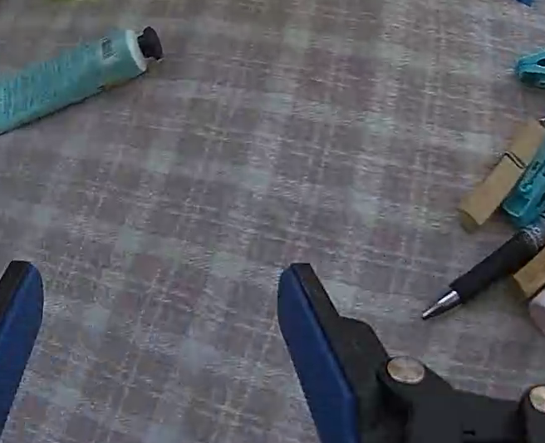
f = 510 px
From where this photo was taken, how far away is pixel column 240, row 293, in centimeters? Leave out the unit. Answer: 21.2
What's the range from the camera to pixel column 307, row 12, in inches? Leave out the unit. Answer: 10.0
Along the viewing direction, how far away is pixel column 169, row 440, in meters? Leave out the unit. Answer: 0.195
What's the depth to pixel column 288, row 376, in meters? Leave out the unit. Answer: 0.200
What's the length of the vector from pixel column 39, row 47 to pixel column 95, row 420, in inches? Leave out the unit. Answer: 8.3
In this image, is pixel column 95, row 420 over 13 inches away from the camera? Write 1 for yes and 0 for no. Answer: 0
